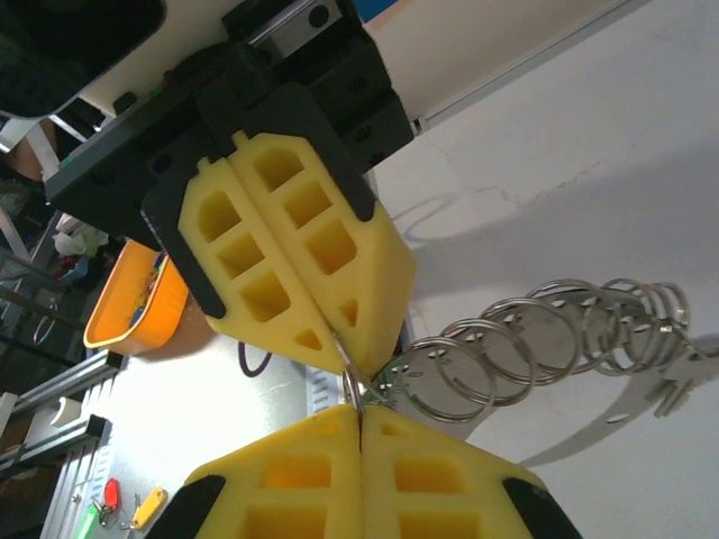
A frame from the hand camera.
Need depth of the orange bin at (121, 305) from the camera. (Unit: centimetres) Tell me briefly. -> About 74.6cm from the camera.
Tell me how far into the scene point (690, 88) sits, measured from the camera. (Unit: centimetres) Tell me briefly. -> Maybe 41.8cm.
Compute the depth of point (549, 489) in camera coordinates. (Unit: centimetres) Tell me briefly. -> Close to 31.0cm.
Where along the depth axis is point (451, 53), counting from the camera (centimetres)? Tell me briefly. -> That's 63.3cm.
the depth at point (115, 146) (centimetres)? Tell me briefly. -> I'd estimate 11.7cm.
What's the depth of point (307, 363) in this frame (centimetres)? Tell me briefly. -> Roughly 10.1cm from the viewpoint.
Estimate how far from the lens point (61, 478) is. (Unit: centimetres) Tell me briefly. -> Approximately 64.6cm.
